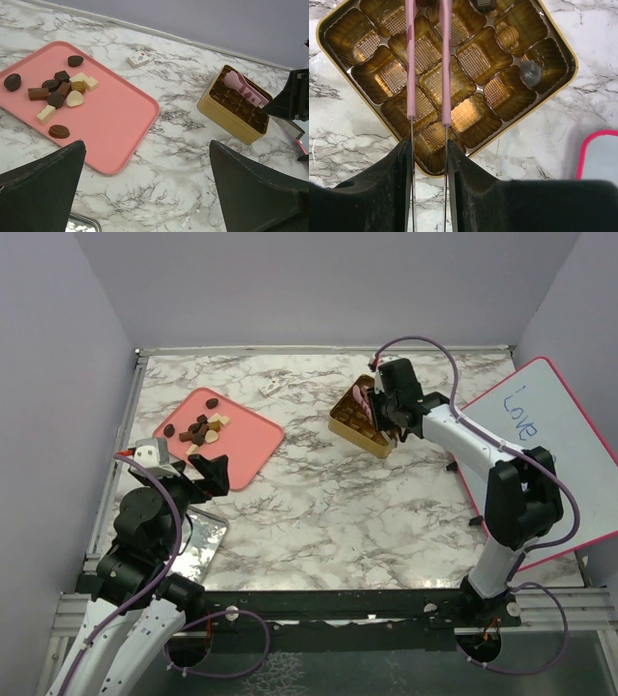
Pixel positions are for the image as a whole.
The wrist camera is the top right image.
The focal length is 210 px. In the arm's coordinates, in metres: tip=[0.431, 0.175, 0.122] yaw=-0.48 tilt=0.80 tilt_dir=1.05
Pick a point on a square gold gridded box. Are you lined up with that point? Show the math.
Square gold gridded box: pixel (359, 41)
Going straight down, the gripper lands at: (429, 127)
Offset right in the picture ≈ -0.076 m
Offset up in the picture ≈ 0.097 m
Picture right, in the arm's axes = (cos(yaw), sin(yaw)) = (cos(-0.48), sin(-0.48)) = (0.887, -0.462)
Picture up, in the arm's axes = (-sin(yaw), cos(yaw)) = (0.462, 0.887)
Move = offset right × picture right + offset up × picture up = -0.076 × (0.887, -0.462) + 0.097 × (0.462, 0.887) = (-0.023, 0.121) m
New position = tip + move = (0.431, 0.175) + (-0.023, 0.121) = (0.408, 0.296) m
Distance to move = √((-0.023)² + 0.121²) = 0.123 m
Lined up (within 0.02 m)? 0.123 ≥ 0.02, so no
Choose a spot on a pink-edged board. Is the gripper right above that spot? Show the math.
Pink-edged board: pixel (613, 159)
Going straight down, the gripper lands at: (429, 127)
Offset right in the picture ≈ 0.198 m
Offset up in the picture ≈ -0.034 m
Picture right, in the arm's axes = (cos(yaw), sin(yaw)) = (cos(-0.48), sin(-0.48)) = (0.887, -0.462)
Picture up, in the arm's axes = (-sin(yaw), cos(yaw)) = (0.462, 0.887)
Move = offset right × picture right + offset up × picture up = 0.198 × (0.887, -0.462) + (-0.034) × (0.462, 0.887) = (0.160, -0.122) m
New position = tip + move = (0.431, 0.175) + (0.160, -0.122) = (0.591, 0.053) m
Distance to move = √(0.160² + (-0.122)²) = 0.201 m
Lined up (within 0.02 m)? 0.201 ≥ 0.02, so no
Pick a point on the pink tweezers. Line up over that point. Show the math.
Pink tweezers: pixel (410, 72)
Going straight down, the gripper lands at: (429, 127)
Offset right in the picture ≈ -0.012 m
Offset up in the picture ≈ 0.050 m
Picture right, in the arm's axes = (cos(yaw), sin(yaw)) = (cos(-0.48), sin(-0.48)) = (0.887, -0.462)
Picture up, in the arm's axes = (-sin(yaw), cos(yaw)) = (0.462, 0.887)
Move = offset right × picture right + offset up × picture up = -0.012 × (0.887, -0.462) + 0.050 × (0.462, 0.887) = (0.012, 0.050) m
New position = tip + move = (0.431, 0.175) + (0.012, 0.050) = (0.443, 0.225) m
Distance to move = √(0.012² + 0.050²) = 0.051 m
Lined up already (within 0.02 m)? 0.051 ≥ 0.02, so no
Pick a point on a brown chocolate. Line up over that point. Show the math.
Brown chocolate: pixel (510, 35)
Going straight down, the gripper lands at: (429, 127)
Offset right in the picture ≈ 0.085 m
Offset up in the picture ≈ 0.098 m
Picture right, in the arm's axes = (cos(yaw), sin(yaw)) = (cos(-0.48), sin(-0.48)) = (0.887, -0.462)
Picture up, in the arm's axes = (-sin(yaw), cos(yaw)) = (0.462, 0.887)
Move = offset right × picture right + offset up × picture up = 0.085 × (0.887, -0.462) + 0.098 × (0.462, 0.887) = (0.121, 0.048) m
New position = tip + move = (0.431, 0.175) + (0.121, 0.048) = (0.552, 0.223) m
Distance to move = √(0.121² + 0.048²) = 0.130 m
Lined up already (within 0.02 m)? 0.130 ≥ 0.02, so no
